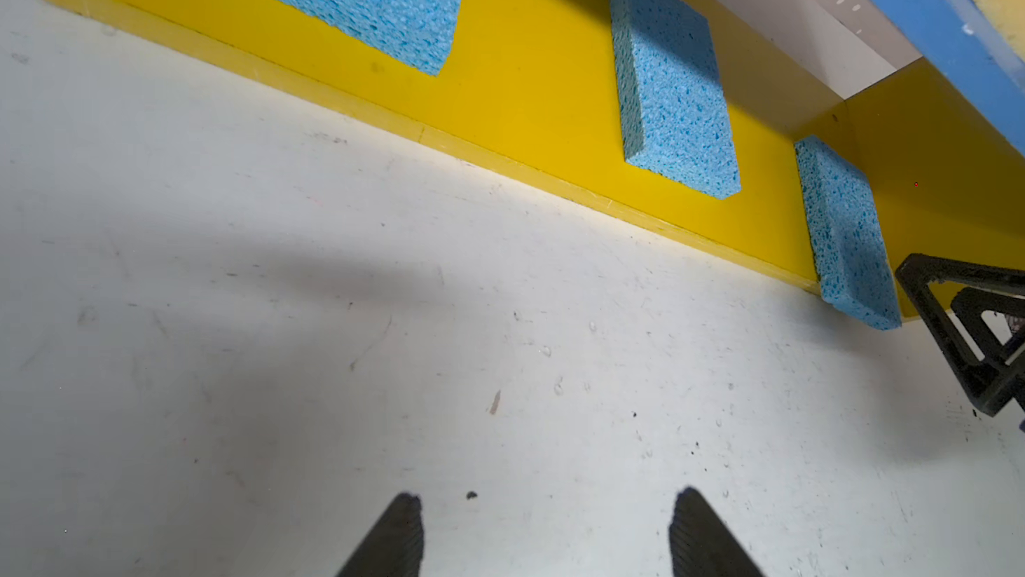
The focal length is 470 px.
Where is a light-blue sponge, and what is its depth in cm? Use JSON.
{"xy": [853, 272], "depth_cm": 31.0}
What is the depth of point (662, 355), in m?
0.226
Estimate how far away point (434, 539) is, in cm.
14.7
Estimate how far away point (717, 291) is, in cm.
26.6
